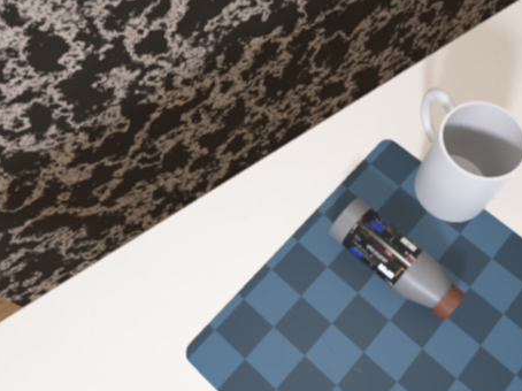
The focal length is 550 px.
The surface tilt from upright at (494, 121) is 0°.
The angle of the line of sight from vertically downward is 23°.
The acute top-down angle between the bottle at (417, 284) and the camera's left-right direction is 44°.
